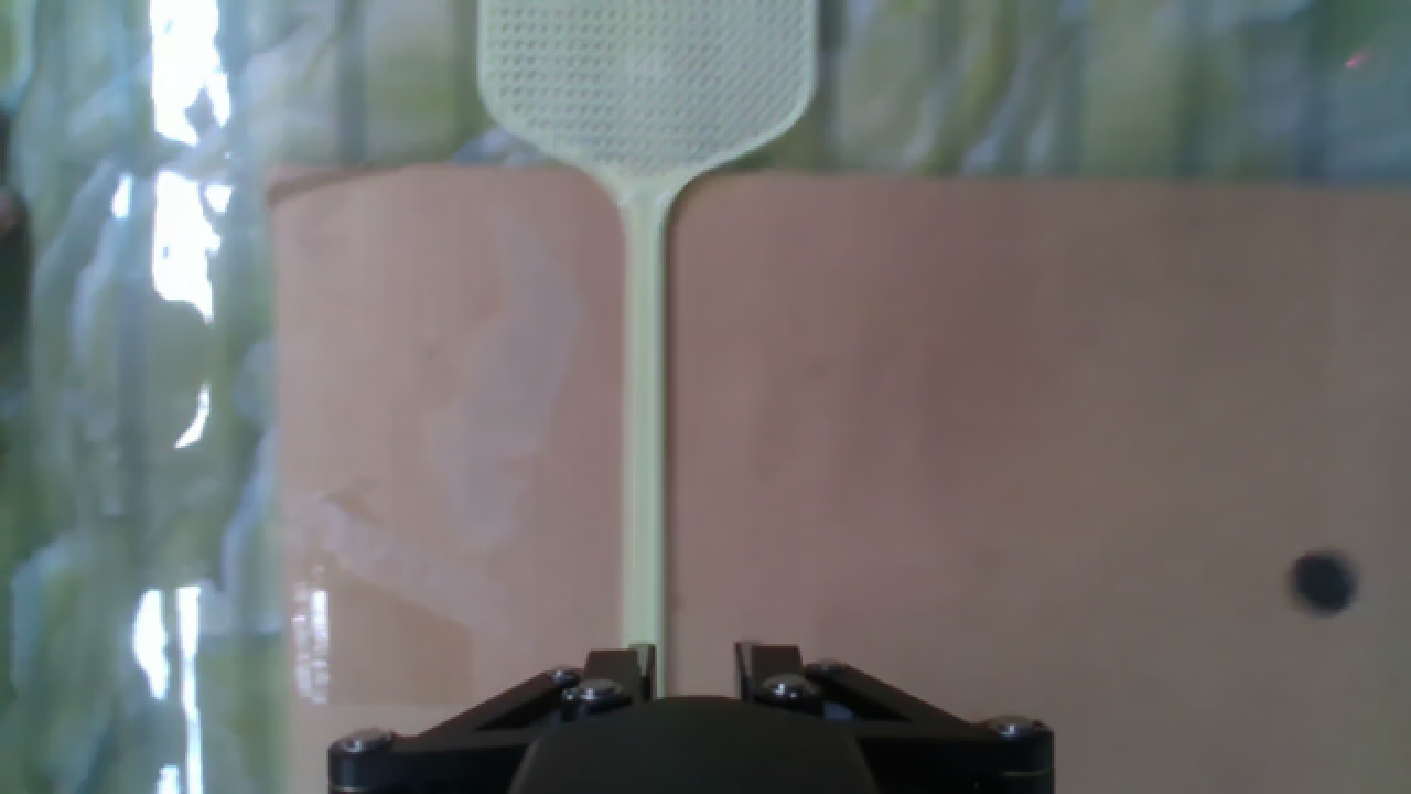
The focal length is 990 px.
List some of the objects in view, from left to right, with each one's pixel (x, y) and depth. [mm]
1. brown cardboard sheet: [1125, 468]; 315 mm
2. black round object: [1326, 583]; 318 mm

